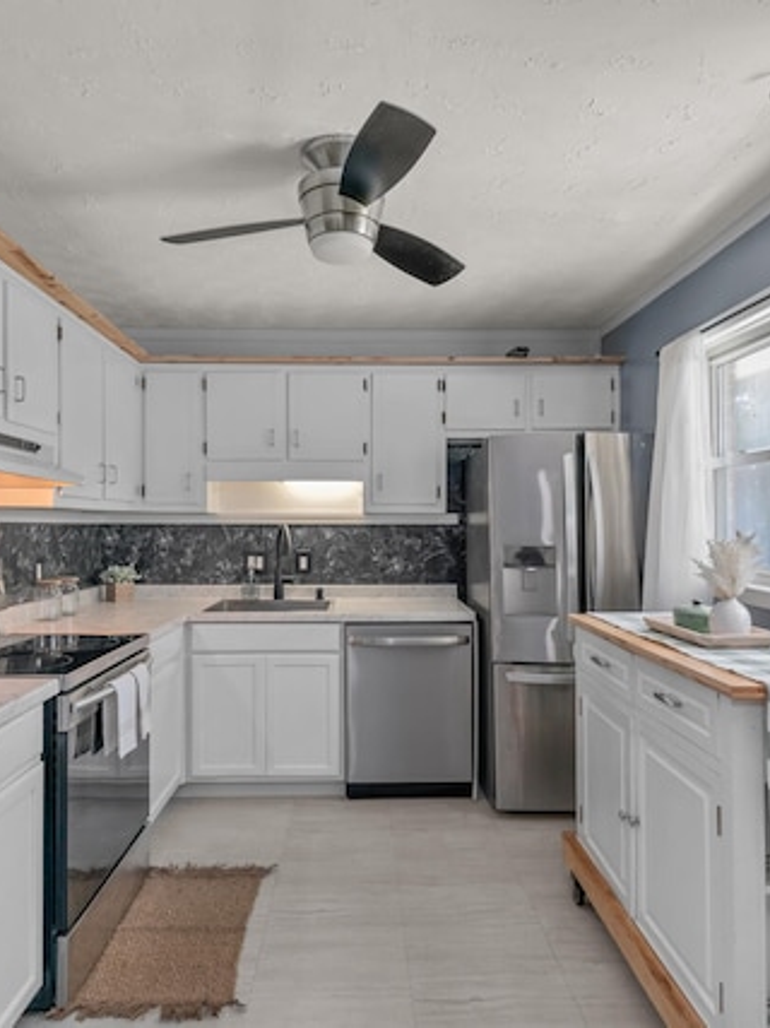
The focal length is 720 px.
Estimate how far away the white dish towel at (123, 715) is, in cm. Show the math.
Endpoints: (123, 674), (129, 753)
True size ≈ 26.9 cm
Size in pixels = √((129 − 123)² + (753 − 674)²) = 79 px
Distance = focal length × true size / size in pixels = 720 × 26.9 / 79 = 245.2 cm
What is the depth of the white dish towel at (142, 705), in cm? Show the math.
Endpoints: (139, 663), (148, 737)
True size ≈ 27.6 cm
Size in pixels = √((148 − 139)² + (737 − 663)²) = 75 px
Distance = focal length × true size / size in pixels = 720 × 27.6 / 75 = 265.0 cm
